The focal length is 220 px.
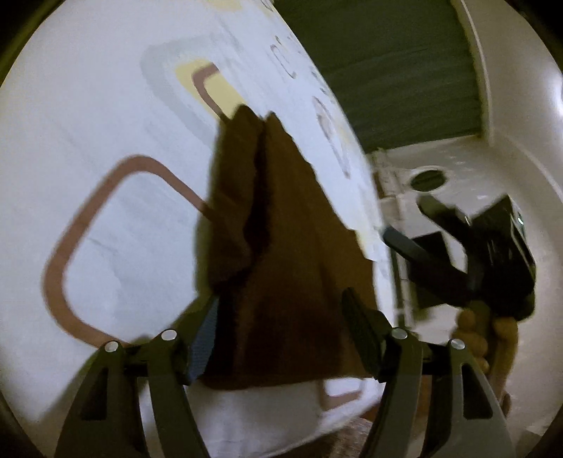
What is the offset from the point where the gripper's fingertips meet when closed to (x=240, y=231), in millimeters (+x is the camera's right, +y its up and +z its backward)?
(-26, 38, 1)

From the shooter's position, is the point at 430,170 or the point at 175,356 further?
the point at 430,170

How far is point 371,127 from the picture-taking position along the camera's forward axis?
8.511 feet

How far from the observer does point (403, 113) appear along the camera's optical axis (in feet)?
7.597

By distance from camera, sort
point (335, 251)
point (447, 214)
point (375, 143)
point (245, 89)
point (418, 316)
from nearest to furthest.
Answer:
1. point (447, 214)
2. point (245, 89)
3. point (335, 251)
4. point (418, 316)
5. point (375, 143)

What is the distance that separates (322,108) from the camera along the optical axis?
60.9 centimetres

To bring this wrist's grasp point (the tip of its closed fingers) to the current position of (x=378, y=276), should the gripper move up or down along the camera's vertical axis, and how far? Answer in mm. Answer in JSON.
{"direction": "down", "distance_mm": 101}

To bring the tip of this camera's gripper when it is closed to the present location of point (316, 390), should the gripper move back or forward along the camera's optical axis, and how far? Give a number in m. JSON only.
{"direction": "forward", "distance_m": 0.047}

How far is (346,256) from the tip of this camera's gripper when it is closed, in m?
0.225

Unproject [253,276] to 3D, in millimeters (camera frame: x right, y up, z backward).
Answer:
(-18, -24, -125)

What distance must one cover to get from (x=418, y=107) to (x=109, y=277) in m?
3.385

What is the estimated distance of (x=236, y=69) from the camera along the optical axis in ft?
0.655

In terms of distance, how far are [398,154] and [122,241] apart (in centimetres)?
371.3

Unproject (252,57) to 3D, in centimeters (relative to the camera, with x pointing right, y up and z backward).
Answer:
(-4.9, 28.0, -25.0)

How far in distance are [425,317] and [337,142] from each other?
72.60 inches

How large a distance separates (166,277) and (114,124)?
8.6 centimetres

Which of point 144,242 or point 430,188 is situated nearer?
point 144,242

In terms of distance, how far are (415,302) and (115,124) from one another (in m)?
2.122

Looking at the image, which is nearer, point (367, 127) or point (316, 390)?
point (316, 390)

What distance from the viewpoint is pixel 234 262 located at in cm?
11.8

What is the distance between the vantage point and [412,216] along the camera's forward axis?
7.677ft

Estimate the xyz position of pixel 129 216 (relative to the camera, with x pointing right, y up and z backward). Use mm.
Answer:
(-71, 9, -81)

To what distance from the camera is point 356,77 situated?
200.5 cm

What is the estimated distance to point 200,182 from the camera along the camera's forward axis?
12.6 centimetres

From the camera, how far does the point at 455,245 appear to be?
181.0 centimetres

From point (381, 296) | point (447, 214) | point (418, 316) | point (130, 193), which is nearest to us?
point (130, 193)

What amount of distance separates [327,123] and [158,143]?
1.942 feet
